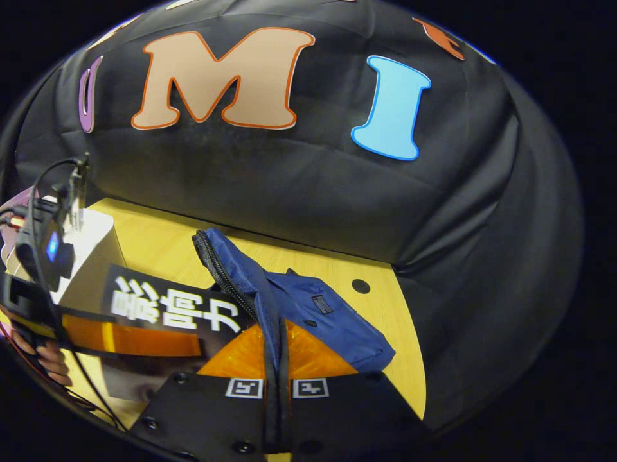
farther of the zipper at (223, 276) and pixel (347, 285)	Pixel (347, 285).
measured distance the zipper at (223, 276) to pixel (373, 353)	32.0 centimeters.
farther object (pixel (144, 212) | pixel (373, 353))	Pixel (144, 212).
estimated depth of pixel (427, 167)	41.4 centimeters.
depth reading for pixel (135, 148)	33.5 centimeters.
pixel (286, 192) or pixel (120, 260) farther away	Pixel (286, 192).
